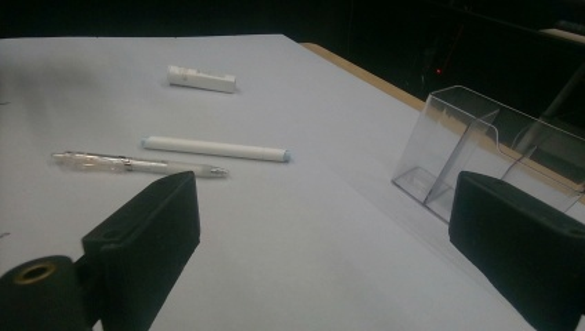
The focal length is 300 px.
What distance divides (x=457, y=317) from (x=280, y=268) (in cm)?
12.8

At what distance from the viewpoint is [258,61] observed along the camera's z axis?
54.4 centimetres

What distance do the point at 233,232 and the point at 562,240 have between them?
201 mm

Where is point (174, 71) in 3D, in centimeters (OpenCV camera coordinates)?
(-15.7, -12.6, 39.9)

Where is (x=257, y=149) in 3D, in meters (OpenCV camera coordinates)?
(-0.035, -0.016, 0.305)

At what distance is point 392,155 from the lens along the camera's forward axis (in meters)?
0.363

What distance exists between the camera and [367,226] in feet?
0.860

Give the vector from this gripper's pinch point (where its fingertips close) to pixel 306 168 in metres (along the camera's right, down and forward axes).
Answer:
(0.007, -0.003, 0.200)

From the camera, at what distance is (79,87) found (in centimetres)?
36.2

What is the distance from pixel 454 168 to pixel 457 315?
118 mm

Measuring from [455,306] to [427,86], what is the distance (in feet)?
6.561

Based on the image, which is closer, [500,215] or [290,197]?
[500,215]

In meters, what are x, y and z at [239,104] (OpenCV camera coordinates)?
(-0.070, -0.082, 0.401)

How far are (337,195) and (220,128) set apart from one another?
15.5 centimetres

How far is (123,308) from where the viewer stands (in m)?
0.058

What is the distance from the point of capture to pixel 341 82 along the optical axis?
529mm

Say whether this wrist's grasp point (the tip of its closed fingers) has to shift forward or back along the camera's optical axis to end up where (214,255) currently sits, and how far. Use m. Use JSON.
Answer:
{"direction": "forward", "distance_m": 0.101}

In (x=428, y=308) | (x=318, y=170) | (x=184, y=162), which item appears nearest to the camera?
(x=428, y=308)

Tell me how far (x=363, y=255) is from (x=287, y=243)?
0.061m

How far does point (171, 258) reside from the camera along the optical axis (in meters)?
0.075

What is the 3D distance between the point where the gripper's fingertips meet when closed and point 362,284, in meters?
0.136

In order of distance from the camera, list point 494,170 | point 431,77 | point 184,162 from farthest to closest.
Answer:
1. point 431,77
2. point 184,162
3. point 494,170

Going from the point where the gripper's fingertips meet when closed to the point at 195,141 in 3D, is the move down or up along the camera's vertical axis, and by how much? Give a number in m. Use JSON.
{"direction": "up", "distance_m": 0.030}

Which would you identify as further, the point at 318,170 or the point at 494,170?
the point at 318,170

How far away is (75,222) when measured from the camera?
21.4 centimetres

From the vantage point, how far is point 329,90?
1.608 feet

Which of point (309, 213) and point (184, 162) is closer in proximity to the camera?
point (309, 213)
